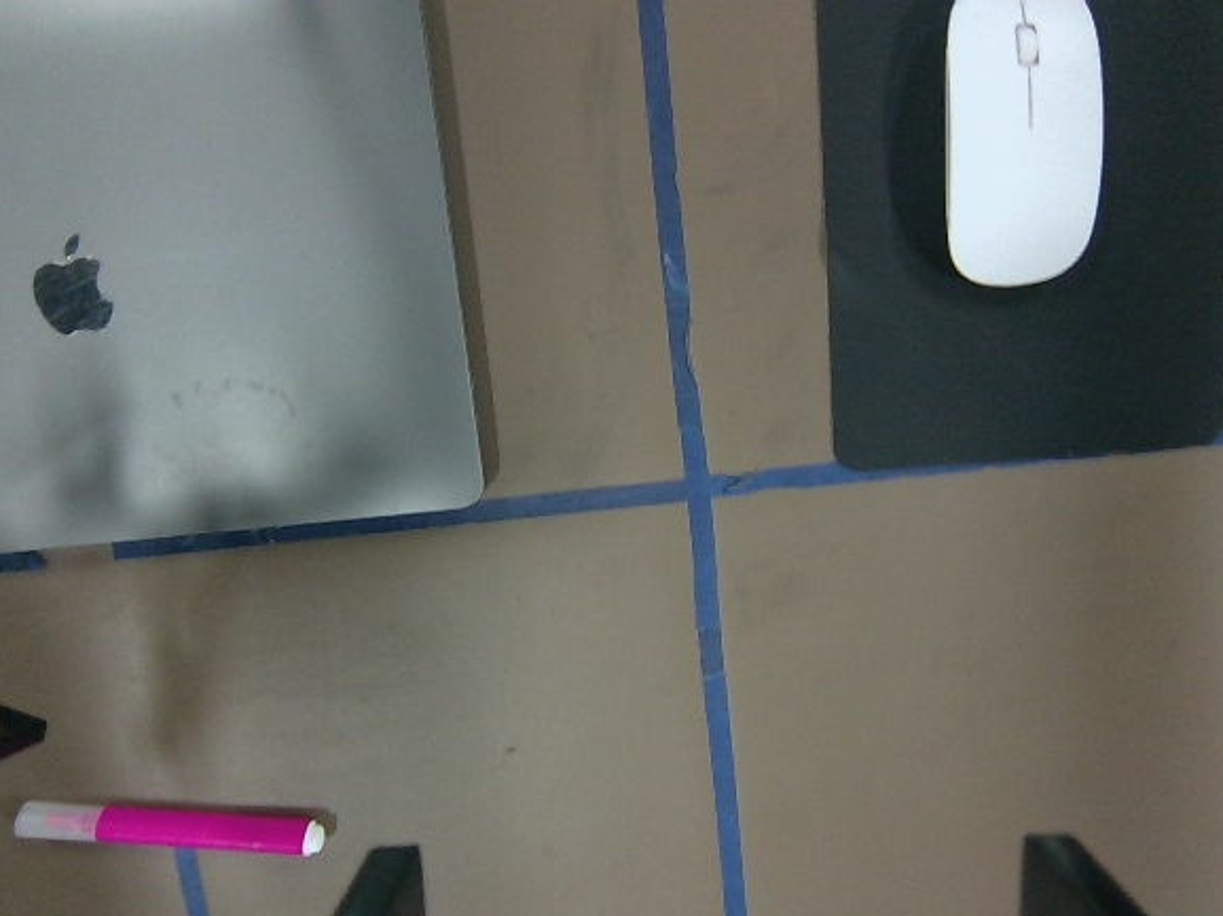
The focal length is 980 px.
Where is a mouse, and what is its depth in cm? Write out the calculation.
Pixel: (1023, 58)
Opposite edges: (946, 143), (1103, 143)
Size in pixels = 1103 − 946 = 157 px
Real size ≈ 6.0 cm
Distance from the camera = focal length × real size ÷ size in pixels = 980 × 6.0 ÷ 157 = 37.5 cm
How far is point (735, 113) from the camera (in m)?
0.38
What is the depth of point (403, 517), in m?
0.42
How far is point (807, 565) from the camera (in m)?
0.42
